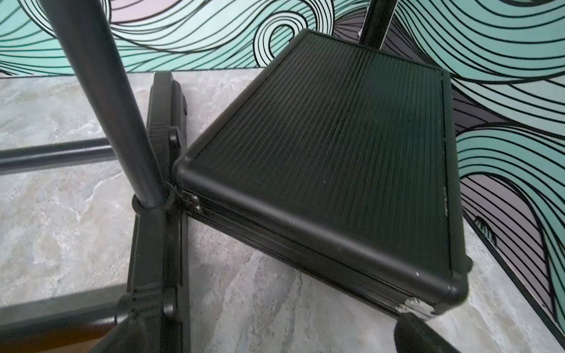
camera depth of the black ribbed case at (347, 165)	9 in
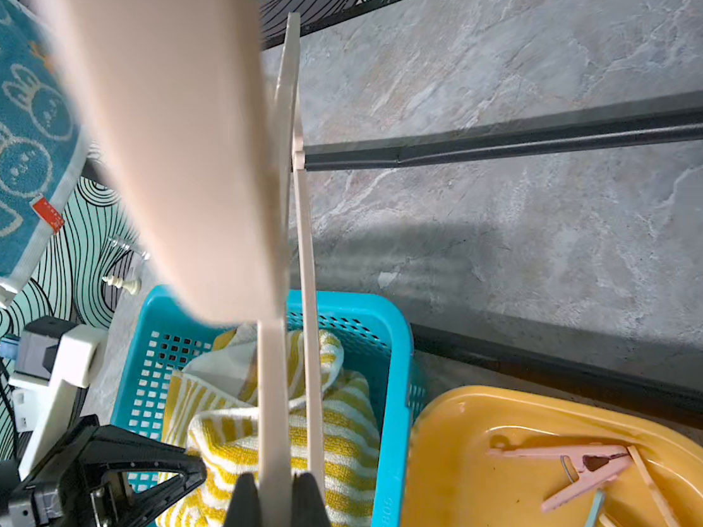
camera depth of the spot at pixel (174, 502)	11 in
